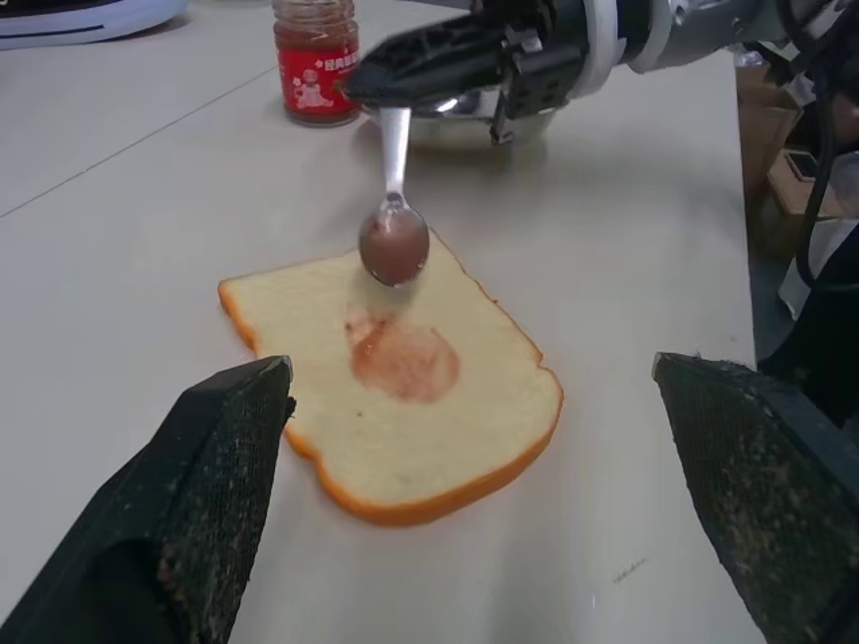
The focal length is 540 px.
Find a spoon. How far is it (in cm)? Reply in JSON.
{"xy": [395, 234], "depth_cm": 20.9}
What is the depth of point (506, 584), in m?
0.16
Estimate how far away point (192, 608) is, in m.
0.06
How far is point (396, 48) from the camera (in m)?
0.22
